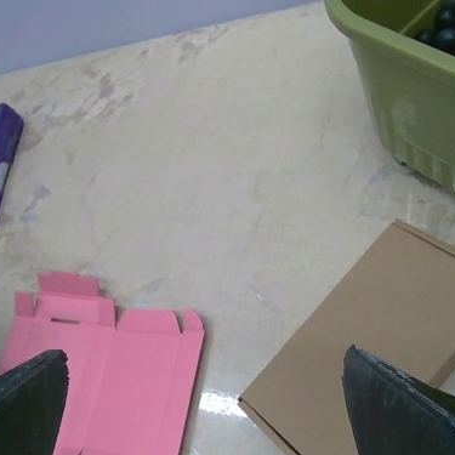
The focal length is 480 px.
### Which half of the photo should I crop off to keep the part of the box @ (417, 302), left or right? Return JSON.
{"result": "left"}

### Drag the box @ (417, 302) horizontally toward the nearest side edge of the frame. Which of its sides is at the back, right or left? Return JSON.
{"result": "left"}

